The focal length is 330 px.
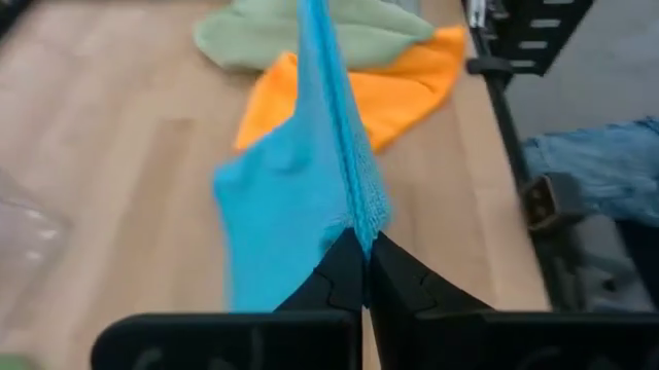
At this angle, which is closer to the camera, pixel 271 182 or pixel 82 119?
pixel 271 182

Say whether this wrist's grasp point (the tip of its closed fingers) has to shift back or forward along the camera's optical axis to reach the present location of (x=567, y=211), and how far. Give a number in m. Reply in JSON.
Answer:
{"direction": "forward", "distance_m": 0.169}

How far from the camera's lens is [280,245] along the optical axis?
0.309 metres

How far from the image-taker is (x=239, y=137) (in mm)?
389

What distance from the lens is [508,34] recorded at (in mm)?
603

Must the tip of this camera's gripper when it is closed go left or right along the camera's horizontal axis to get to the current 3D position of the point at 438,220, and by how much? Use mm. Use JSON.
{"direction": "right", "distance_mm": 97}

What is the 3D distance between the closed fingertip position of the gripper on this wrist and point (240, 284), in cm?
23.2

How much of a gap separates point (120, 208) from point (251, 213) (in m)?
0.151

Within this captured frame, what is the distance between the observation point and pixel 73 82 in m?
0.465

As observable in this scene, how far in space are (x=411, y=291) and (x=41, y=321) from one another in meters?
0.383

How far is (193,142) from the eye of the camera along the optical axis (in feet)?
1.316

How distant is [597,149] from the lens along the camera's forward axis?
463 mm

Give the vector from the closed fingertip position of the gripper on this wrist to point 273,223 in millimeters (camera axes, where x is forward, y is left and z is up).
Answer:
(210, 66, -15)

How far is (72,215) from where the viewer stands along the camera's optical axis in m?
0.358

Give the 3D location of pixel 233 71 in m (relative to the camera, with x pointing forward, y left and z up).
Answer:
(0.458, 0.136, 0.161)

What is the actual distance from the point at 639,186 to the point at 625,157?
1.77 inches

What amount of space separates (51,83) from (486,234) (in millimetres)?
598

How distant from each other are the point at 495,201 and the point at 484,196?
0.040ft

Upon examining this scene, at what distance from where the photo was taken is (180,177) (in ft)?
1.234

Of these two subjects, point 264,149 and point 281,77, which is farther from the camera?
point 281,77

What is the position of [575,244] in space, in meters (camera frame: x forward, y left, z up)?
(0.285, -0.210, -0.049)

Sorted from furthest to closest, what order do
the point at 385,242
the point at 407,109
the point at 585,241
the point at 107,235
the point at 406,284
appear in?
the point at 407,109, the point at 107,235, the point at 585,241, the point at 385,242, the point at 406,284

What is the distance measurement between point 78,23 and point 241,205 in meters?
0.469

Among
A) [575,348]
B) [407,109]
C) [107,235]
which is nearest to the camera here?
[575,348]

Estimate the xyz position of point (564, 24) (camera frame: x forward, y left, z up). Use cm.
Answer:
(58.1, -41.1, 28.9)

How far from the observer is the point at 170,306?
305 mm

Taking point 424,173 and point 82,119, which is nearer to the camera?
point 424,173
